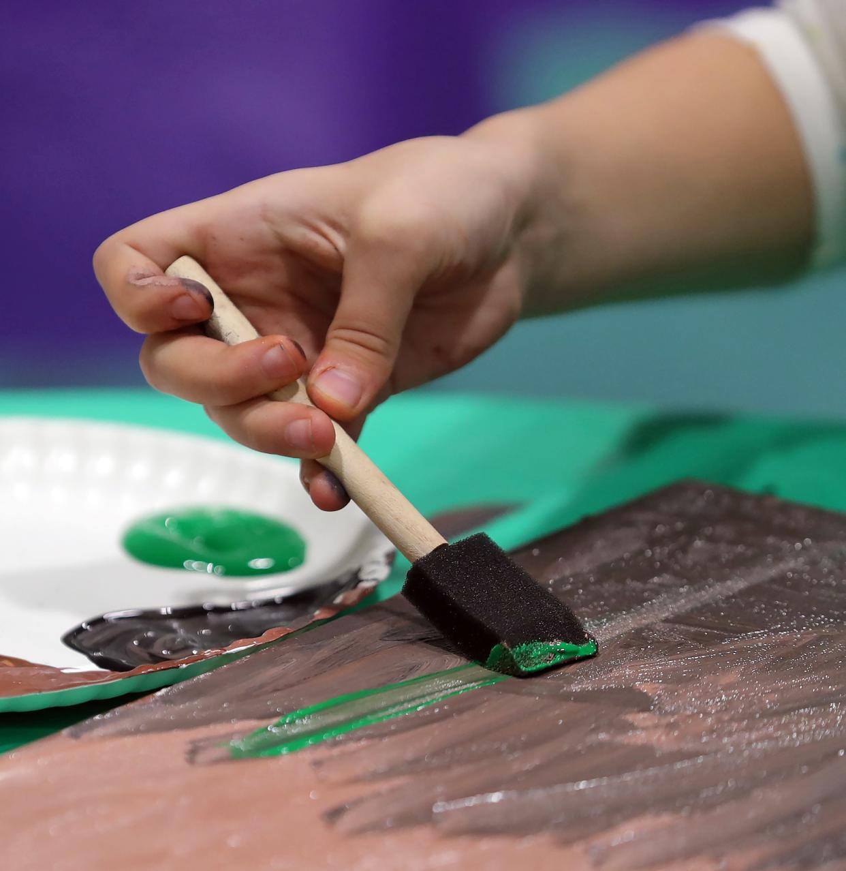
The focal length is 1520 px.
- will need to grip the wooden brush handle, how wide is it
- 0.4 in
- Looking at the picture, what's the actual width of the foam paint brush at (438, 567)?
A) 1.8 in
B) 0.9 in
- B
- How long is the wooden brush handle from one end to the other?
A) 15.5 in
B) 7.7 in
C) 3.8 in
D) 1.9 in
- C
